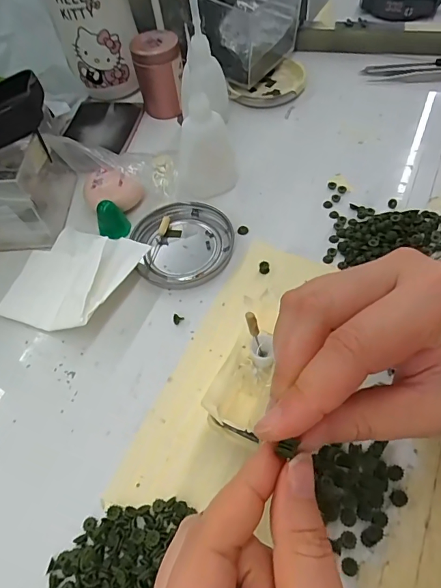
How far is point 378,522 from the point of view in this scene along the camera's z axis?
0.214 metres

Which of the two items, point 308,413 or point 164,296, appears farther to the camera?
point 164,296

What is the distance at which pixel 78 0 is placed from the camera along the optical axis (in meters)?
0.370

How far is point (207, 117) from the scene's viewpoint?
1.014 feet

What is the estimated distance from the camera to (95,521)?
23.0 cm

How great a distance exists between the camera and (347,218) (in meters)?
0.330

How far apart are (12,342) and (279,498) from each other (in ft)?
0.752

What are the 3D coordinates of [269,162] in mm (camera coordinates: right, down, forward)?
(44, -117, 377)

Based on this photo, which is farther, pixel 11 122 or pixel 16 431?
pixel 11 122

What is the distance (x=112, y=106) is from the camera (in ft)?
1.418

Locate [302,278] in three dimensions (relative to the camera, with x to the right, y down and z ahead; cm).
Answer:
(6.0, -1.1, 30.9)

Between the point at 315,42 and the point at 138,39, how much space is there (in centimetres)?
19.8

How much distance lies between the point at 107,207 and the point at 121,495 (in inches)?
7.97

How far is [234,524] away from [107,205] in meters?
0.256

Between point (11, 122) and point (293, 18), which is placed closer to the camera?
point (11, 122)

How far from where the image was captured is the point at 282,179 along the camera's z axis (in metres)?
0.365

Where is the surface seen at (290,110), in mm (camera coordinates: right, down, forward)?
(69, -180, 416)

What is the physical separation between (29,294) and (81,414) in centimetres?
10.2

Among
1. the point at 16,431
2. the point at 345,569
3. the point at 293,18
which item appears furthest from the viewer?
the point at 293,18

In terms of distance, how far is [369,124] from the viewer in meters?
0.393

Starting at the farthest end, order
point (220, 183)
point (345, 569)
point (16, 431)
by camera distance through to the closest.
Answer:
1. point (220, 183)
2. point (16, 431)
3. point (345, 569)

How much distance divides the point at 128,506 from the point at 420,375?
0.168 m

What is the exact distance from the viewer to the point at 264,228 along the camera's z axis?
335mm
